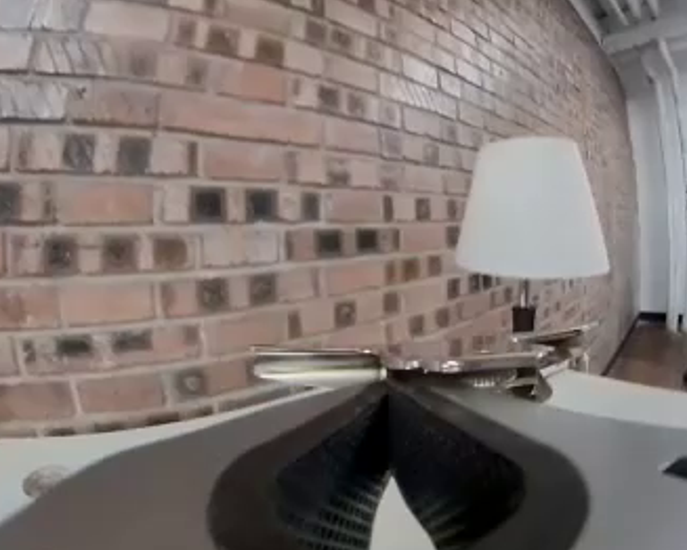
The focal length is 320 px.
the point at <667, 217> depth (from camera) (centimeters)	186
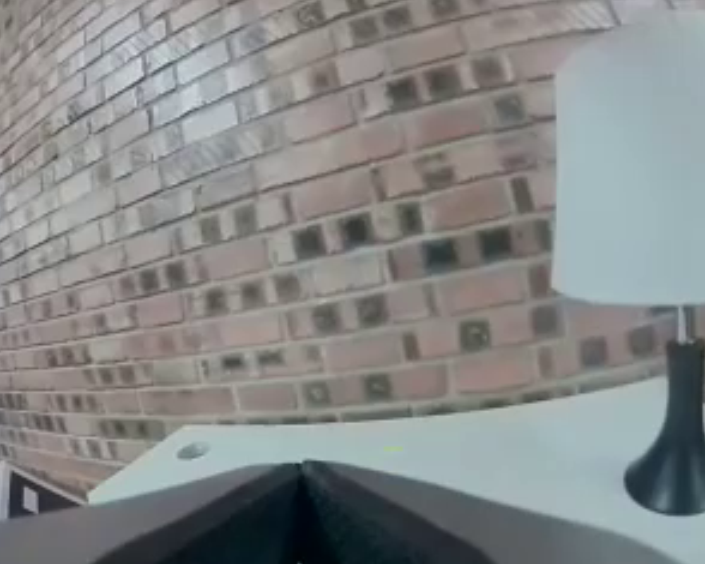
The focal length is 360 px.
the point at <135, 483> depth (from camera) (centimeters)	42
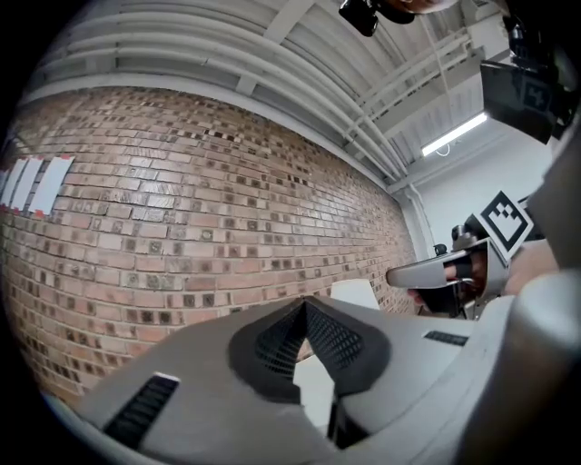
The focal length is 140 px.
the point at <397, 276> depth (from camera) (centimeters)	14
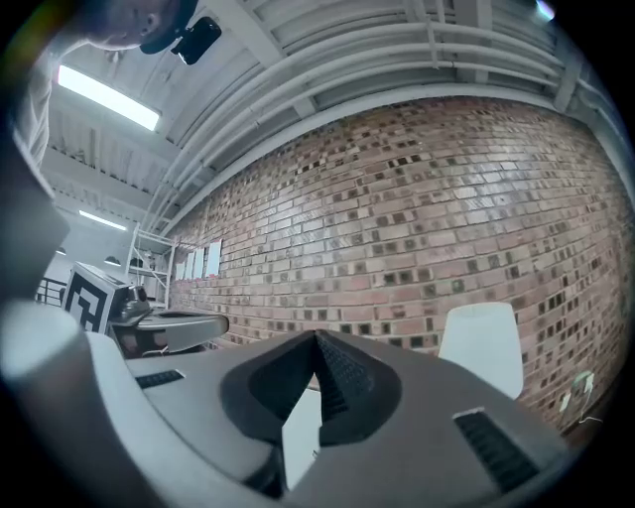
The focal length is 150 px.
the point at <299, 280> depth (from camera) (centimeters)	68
